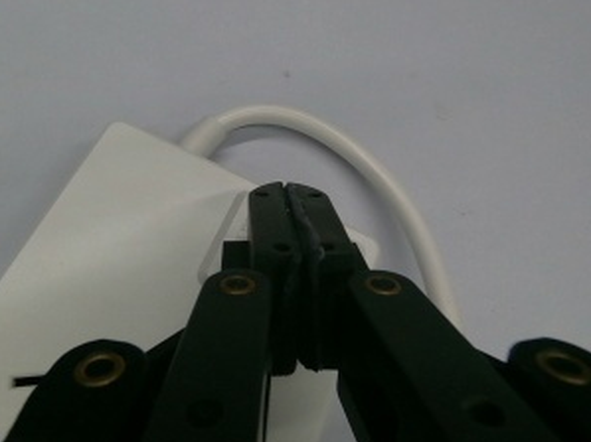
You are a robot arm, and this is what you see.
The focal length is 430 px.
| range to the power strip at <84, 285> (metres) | 0.100 |
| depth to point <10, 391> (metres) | 0.089 |
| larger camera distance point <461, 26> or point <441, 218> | point <461, 26> |
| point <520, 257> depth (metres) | 0.160 |
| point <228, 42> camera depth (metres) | 0.166 |
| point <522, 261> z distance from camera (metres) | 0.160 |
